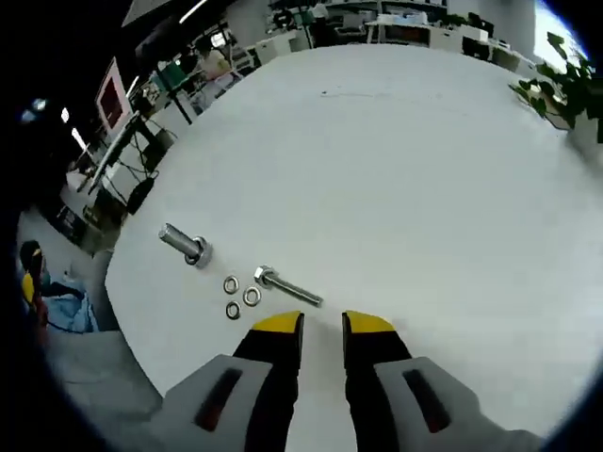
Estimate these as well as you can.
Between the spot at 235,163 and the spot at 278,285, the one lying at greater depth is the spot at 235,163.
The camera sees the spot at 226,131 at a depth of 0.385 m.
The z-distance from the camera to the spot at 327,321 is 0.151 m.
